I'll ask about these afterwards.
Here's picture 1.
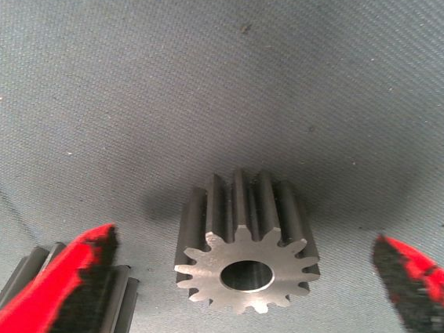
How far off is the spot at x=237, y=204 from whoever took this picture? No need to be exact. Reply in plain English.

Estimated at 8 cm.

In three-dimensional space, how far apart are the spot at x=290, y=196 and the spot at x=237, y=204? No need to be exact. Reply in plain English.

2 cm

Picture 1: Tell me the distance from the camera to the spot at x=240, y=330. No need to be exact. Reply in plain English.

The spot at x=240, y=330 sits about 16 cm away.

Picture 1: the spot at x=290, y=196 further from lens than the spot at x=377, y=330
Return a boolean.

False

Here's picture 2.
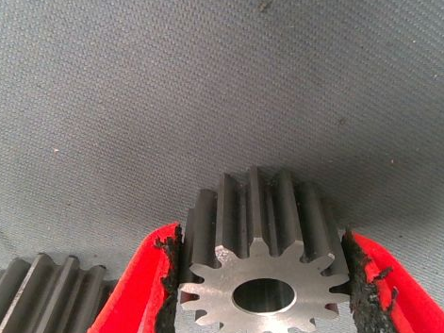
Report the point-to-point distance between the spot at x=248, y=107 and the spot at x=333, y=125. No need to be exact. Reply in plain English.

Roughly 2 cm.

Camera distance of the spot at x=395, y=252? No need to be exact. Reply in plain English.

Around 12 cm.

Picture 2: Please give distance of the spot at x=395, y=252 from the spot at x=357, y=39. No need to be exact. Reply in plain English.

Around 8 cm.

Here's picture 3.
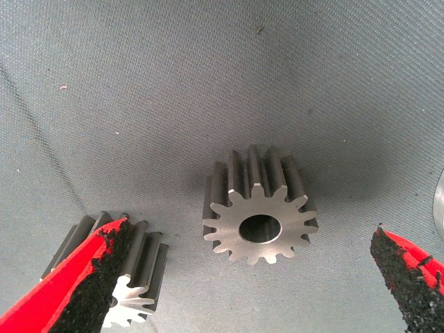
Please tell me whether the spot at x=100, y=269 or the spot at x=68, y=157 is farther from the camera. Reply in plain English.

Looks like the spot at x=68, y=157.

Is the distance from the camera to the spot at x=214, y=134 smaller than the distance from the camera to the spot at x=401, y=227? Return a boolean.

True

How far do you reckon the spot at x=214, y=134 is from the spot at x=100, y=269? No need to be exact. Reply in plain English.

My estimate is 6 cm.

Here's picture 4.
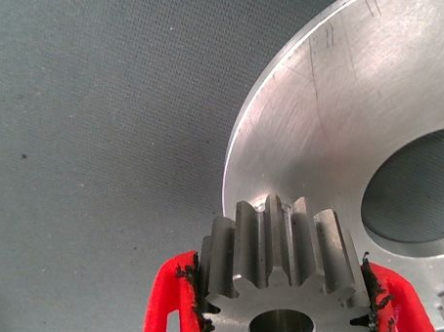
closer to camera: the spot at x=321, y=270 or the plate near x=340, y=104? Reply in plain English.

The spot at x=321, y=270, I think.

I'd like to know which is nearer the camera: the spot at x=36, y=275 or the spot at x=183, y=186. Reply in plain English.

The spot at x=183, y=186 is closer to the camera.

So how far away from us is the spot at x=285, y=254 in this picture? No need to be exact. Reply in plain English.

I'd estimate 8 cm.

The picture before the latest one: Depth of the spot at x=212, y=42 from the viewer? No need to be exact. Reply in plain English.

The depth is 9 cm.

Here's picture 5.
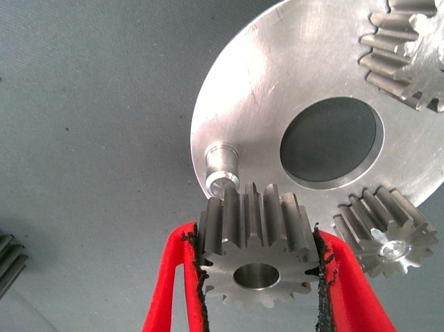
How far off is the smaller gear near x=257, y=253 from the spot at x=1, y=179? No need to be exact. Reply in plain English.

It's about 15 cm.

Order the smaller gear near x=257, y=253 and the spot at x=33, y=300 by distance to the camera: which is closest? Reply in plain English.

The smaller gear near x=257, y=253 is nearer.

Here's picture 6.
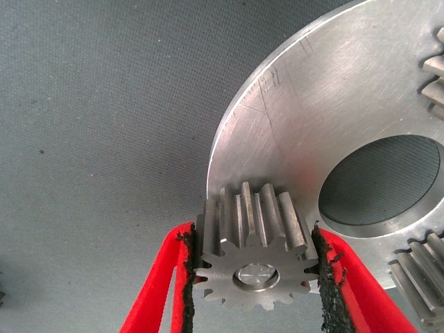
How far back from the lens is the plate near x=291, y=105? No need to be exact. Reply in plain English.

Estimated at 9 cm.

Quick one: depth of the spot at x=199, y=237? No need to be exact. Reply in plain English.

Its depth is about 9 cm.

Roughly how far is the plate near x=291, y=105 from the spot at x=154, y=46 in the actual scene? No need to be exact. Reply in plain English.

Best guess: 5 cm.

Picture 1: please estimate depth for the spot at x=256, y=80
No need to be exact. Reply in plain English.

8 cm, roughly.

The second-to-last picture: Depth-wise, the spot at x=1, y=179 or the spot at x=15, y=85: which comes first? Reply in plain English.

The spot at x=15, y=85 is nearer the lens.

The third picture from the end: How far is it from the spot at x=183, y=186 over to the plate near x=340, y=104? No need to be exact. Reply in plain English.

Straight line: 6 cm.

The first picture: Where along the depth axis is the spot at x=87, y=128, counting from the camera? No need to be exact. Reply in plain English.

It's roughly 9 cm from the lens.

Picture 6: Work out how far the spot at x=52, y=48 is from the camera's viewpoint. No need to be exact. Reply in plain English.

The spot at x=52, y=48 sits about 8 cm away.

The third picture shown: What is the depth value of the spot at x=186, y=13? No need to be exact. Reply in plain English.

Looks like 8 cm.

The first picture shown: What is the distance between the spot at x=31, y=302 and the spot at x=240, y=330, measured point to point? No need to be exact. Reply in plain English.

13 cm

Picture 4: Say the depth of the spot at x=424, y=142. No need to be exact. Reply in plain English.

Estimated at 12 cm.

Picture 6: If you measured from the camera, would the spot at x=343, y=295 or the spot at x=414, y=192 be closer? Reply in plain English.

The spot at x=343, y=295 is the nearer one.

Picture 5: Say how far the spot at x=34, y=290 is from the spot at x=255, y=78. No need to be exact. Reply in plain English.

approx 22 cm

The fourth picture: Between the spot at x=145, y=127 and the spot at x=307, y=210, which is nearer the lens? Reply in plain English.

That would be the spot at x=307, y=210.

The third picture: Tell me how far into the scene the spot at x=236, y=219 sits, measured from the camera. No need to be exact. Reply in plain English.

Depth: 10 cm.

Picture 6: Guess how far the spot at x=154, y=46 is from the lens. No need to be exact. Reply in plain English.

Roughly 8 cm from the viewpoint.

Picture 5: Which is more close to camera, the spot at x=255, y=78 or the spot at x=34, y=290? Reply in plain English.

Should be the spot at x=255, y=78.

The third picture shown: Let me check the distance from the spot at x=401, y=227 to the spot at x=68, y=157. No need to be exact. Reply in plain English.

Straight line: 16 cm.

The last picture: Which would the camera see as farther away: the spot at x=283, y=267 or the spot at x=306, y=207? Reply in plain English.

The spot at x=306, y=207 is further away.

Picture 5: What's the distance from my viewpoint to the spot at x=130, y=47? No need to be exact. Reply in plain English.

Roughly 12 cm.

